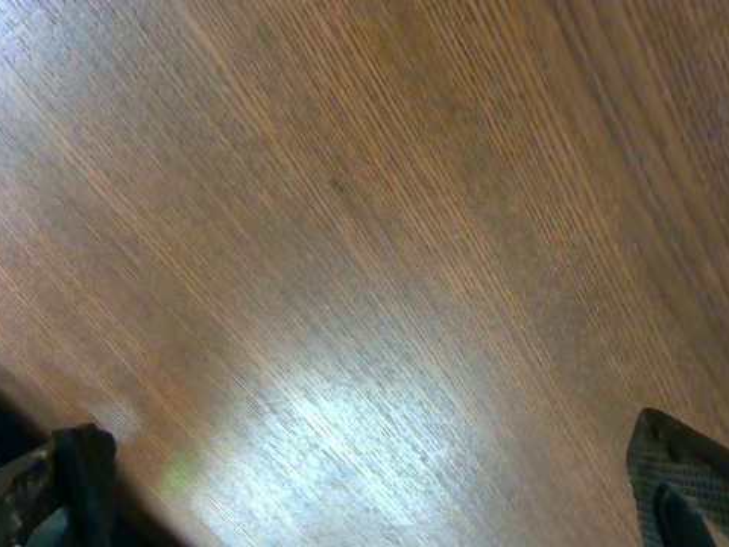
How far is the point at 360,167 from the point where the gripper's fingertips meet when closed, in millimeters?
126

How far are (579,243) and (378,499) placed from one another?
175 millimetres

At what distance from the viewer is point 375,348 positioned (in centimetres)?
23.2

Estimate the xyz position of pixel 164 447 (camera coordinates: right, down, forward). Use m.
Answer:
(-0.112, 0.098, 0.273)

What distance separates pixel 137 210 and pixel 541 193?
0.17 m

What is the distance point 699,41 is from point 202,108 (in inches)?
7.05

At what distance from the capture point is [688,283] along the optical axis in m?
0.20

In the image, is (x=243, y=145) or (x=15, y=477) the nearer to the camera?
(x=15, y=477)

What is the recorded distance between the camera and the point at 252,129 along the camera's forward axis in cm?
19.3

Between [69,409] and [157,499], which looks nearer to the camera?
[69,409]

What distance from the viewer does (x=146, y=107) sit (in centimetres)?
19.3

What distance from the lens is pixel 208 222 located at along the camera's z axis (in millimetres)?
212

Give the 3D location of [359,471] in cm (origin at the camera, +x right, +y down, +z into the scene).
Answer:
(-0.3, 10.8, 26.7)

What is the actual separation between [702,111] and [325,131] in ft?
0.45

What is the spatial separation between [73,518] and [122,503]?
12 millimetres

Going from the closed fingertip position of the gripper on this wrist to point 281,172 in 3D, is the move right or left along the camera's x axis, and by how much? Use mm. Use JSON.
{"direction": "left", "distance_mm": 31}

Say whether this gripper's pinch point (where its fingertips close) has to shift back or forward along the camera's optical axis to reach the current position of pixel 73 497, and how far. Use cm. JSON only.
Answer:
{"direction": "back", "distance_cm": 2.0}

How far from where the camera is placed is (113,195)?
0.690 feet

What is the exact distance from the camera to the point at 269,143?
0.20m

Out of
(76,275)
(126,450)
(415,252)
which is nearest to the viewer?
(126,450)

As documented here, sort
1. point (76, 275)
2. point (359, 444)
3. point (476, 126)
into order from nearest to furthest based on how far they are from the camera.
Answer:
1. point (476, 126)
2. point (76, 275)
3. point (359, 444)

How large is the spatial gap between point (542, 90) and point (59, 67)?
0.604 feet

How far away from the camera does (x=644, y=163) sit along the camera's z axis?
186 millimetres

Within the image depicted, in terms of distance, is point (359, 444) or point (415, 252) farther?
point (359, 444)

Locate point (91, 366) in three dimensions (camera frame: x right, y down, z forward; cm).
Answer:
(-14.2, 4.9, 25.3)

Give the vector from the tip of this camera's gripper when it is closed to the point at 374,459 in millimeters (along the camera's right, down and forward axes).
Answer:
(8, 65, 167)

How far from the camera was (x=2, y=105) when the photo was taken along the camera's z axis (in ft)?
0.65
